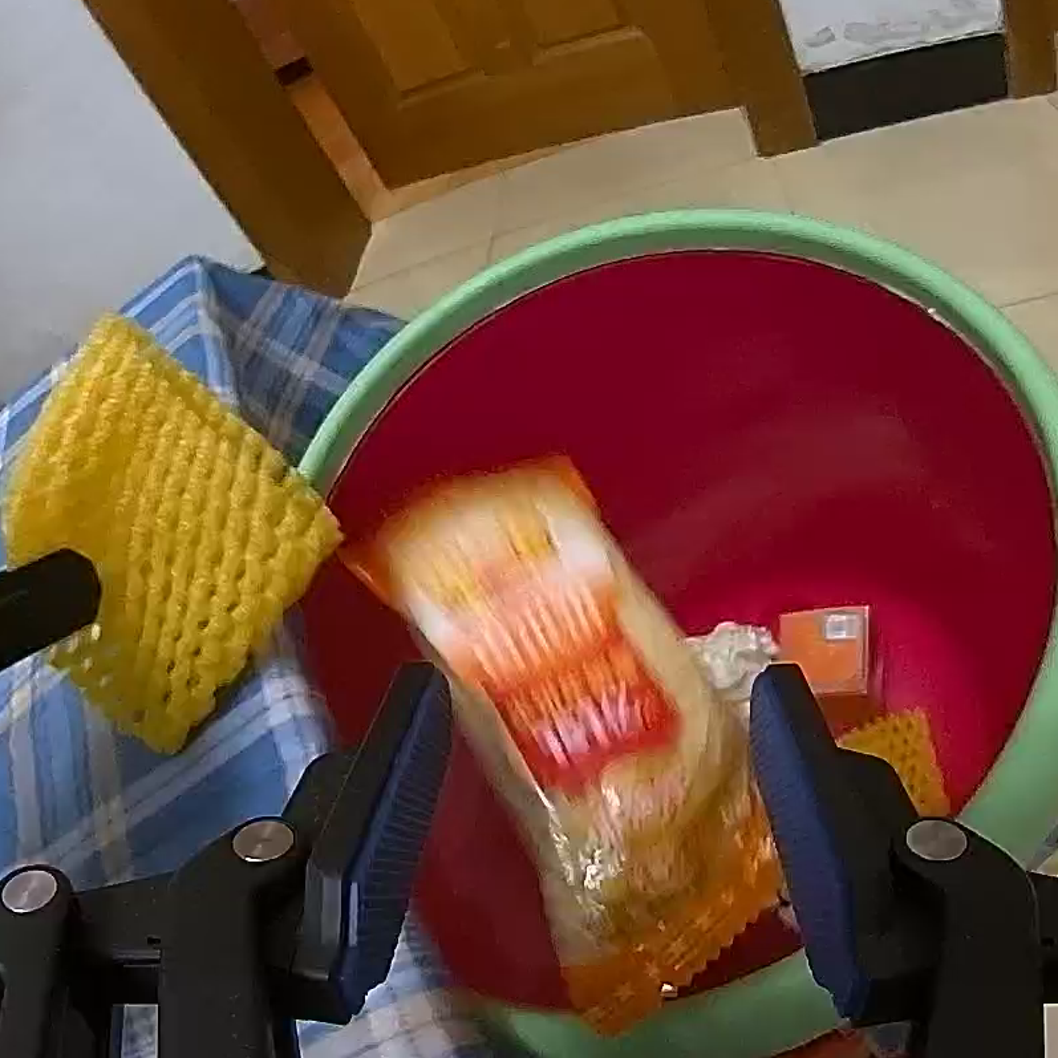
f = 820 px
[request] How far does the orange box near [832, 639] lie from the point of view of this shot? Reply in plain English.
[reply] Roughly 36.6 cm from the viewpoint.
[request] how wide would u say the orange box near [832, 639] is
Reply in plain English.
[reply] About 4.1 cm.
